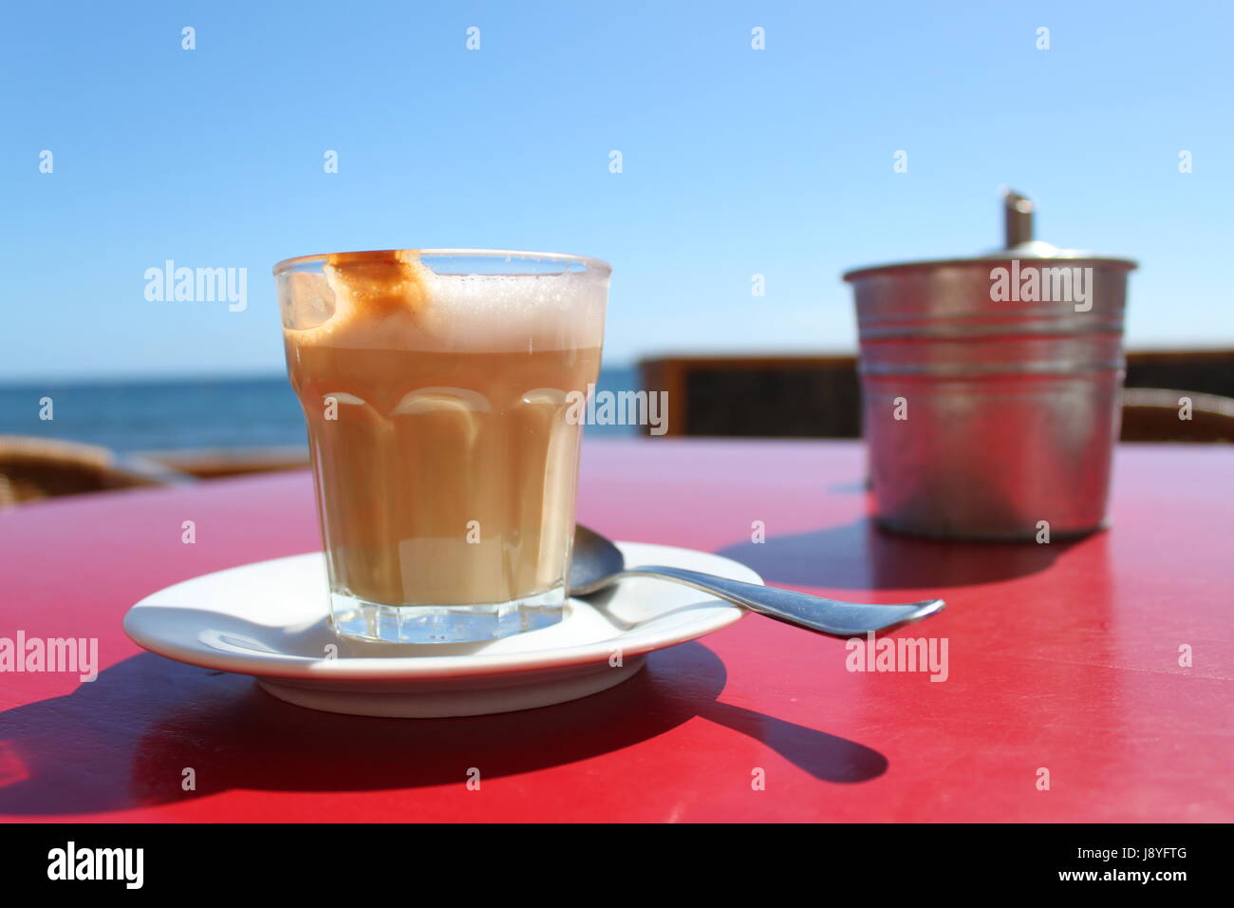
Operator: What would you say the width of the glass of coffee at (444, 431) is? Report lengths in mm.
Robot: Around 67 mm, I'd say.
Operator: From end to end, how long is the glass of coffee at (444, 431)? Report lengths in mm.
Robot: I'd say 96 mm.
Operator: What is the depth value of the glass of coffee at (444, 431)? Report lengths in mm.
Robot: Estimated at 398 mm.
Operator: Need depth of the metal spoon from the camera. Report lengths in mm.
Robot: It's roughly 362 mm from the lens.
